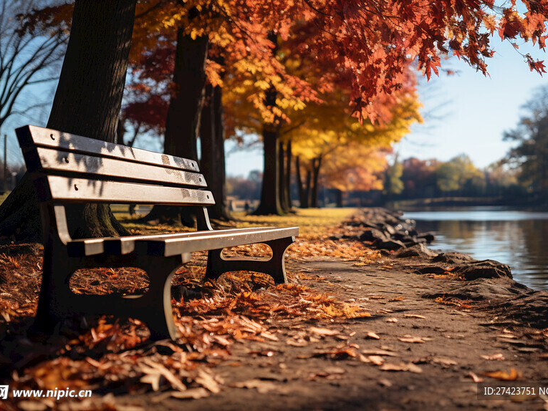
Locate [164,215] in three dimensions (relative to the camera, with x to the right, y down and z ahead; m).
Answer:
(-2.10, 0.19, 9.14)

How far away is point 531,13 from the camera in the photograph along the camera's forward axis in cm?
414

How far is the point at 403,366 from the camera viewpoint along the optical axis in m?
2.46

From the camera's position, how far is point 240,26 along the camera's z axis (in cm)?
839

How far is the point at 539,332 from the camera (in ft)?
10.1

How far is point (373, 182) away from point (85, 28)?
143ft

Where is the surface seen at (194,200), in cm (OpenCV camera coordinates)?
(-69, -5, 413)

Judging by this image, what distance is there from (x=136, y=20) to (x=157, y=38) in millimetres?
2137

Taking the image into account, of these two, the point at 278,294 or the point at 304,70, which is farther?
the point at 304,70

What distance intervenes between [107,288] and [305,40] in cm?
1152

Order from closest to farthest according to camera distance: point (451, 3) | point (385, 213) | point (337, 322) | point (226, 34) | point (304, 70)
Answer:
point (337, 322) < point (451, 3) < point (226, 34) < point (304, 70) < point (385, 213)

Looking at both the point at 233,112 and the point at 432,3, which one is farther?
the point at 233,112

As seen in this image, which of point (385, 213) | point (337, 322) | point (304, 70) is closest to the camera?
point (337, 322)

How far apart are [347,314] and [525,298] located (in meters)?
1.60

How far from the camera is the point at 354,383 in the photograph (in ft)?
7.21

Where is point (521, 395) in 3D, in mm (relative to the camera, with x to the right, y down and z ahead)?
(1155, 890, 2096)

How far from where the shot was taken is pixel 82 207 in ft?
15.6

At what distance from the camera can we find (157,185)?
12.5 ft

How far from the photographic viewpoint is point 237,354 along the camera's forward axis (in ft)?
8.51

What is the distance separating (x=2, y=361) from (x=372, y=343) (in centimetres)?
198

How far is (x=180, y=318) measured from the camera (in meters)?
3.15

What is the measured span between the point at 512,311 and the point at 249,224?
8693 mm
